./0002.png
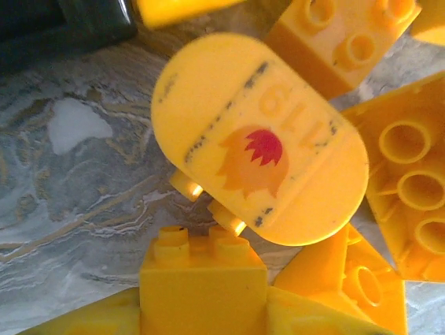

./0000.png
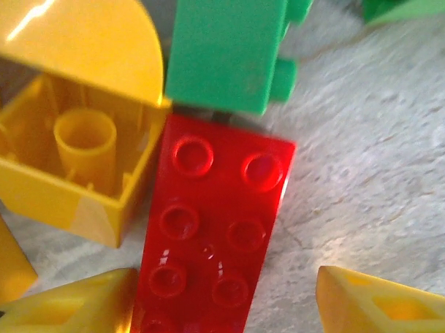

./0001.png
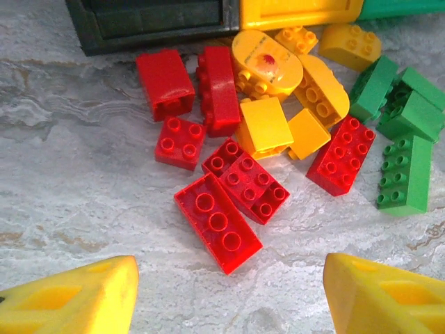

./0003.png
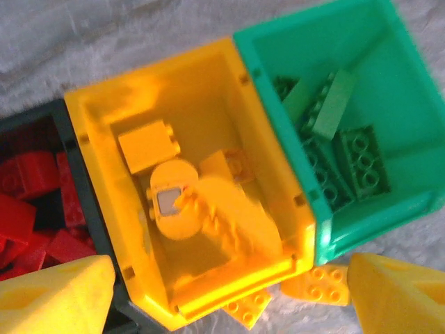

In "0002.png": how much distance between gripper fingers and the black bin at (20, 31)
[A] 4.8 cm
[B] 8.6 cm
B
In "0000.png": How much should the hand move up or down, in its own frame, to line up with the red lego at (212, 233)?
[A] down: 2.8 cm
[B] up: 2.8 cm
B
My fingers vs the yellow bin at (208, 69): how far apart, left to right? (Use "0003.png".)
Left: 1.5 cm.
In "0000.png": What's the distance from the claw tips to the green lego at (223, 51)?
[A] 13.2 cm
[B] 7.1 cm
B
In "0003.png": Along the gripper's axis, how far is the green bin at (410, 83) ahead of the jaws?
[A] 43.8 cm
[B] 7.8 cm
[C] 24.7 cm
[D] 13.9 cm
D
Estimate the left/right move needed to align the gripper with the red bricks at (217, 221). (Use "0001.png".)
Left: 0.8 cm.
